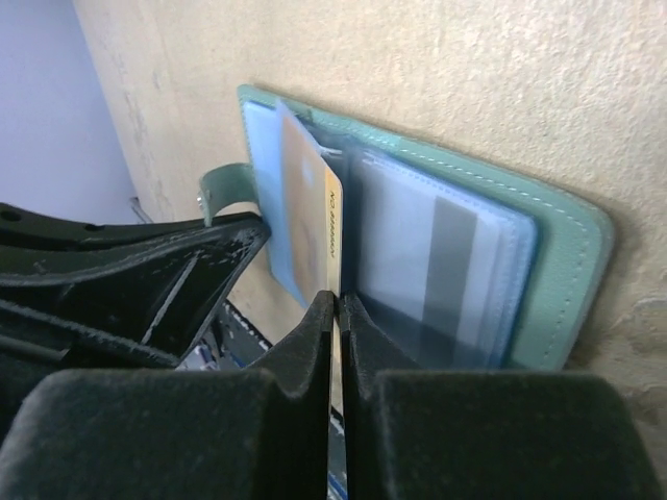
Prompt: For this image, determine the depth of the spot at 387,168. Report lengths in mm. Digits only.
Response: 117

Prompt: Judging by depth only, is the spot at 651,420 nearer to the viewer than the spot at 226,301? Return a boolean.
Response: true

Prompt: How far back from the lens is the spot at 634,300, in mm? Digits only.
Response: 77

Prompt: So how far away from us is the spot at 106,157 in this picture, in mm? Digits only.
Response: 629

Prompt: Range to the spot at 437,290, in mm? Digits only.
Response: 115

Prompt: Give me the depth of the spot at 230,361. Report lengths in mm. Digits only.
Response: 407

